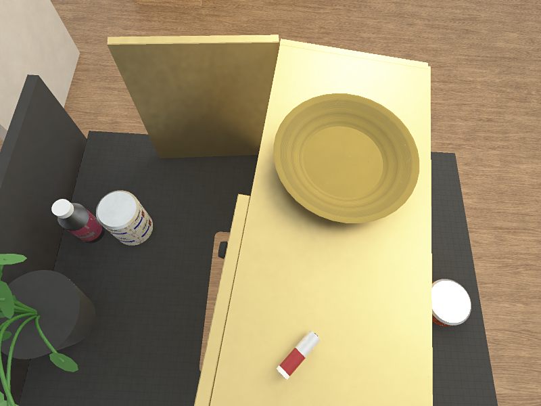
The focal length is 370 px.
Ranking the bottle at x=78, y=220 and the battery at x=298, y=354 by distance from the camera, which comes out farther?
bottle
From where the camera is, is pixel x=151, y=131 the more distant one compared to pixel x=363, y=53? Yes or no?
yes
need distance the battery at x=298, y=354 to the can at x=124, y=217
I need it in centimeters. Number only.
42
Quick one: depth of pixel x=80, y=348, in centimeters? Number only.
66
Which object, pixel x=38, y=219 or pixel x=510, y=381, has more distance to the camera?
pixel x=510, y=381
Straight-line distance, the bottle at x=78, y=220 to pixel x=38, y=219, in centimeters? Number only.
12
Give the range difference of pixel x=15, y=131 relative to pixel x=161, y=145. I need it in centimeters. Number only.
-13
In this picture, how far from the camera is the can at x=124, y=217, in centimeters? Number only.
64
